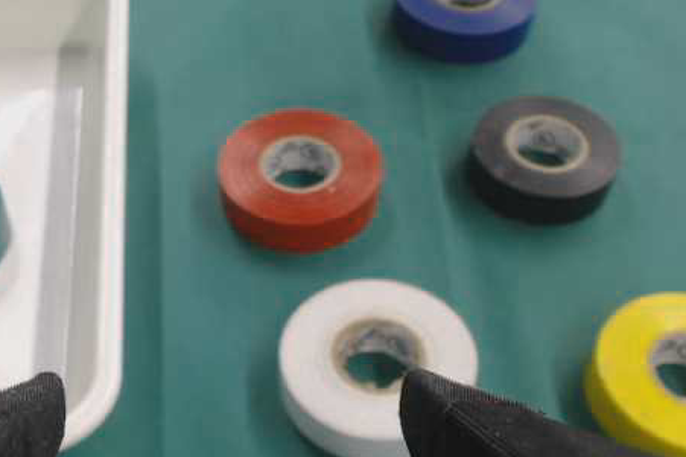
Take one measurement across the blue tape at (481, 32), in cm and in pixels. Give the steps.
Actual size ≈ 6.7 cm
Edge pixels: (396, 30), (528, 30)
Size in the image = 528 - 396 = 132 px
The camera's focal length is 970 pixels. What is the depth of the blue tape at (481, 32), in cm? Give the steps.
Distance = focal length × actual size / size in the image = 970 × 6.7 / 132 = 49.2 cm
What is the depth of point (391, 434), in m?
0.353
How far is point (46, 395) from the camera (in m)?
0.155
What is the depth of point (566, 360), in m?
0.393
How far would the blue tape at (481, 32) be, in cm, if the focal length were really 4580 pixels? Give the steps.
Distance = focal length × actual size / size in the image = 4580 × 6.7 / 132 = 232.5 cm
